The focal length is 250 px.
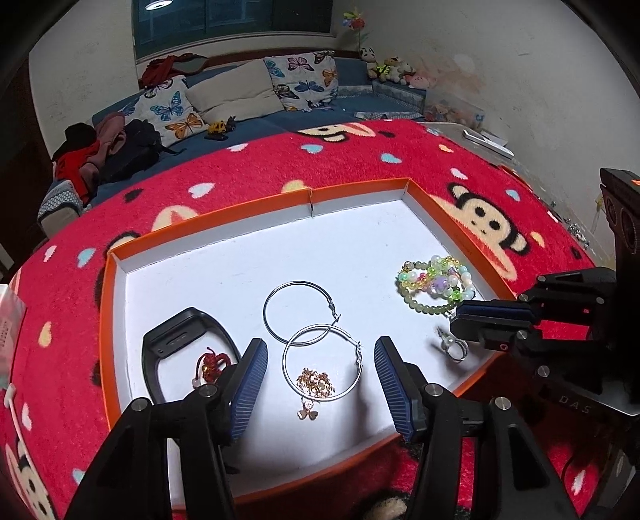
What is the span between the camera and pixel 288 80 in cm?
128.1

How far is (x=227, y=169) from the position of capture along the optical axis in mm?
275

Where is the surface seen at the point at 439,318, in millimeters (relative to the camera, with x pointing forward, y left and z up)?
(176, -93, -31)

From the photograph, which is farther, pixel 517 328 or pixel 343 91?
pixel 343 91

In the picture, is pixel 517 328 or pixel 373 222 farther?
pixel 373 222

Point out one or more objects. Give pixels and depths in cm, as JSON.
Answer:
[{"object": "red blanket", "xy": [360, 168], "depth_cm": 28.9}]

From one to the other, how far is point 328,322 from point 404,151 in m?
0.318

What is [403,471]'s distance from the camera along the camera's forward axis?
0.362 feet

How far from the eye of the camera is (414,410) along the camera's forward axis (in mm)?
70

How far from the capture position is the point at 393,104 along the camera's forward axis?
1578 mm

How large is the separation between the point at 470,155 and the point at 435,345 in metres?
0.425

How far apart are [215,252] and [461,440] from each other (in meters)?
0.202

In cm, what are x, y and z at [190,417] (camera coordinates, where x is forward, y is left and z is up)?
(6.0, 4.1, -4.4)

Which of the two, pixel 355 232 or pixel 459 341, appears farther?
pixel 355 232

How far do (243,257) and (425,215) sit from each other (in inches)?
7.22

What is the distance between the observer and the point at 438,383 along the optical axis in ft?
0.479

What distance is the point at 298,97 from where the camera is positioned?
53.85 inches

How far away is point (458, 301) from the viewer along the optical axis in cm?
18.4
